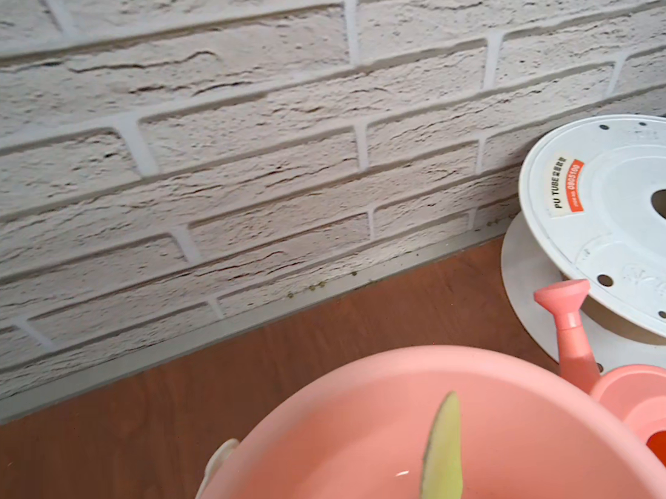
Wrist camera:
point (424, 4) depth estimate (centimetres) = 32.1
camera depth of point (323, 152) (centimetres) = 38.0
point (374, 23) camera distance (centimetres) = 32.1
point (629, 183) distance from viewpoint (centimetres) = 36.2
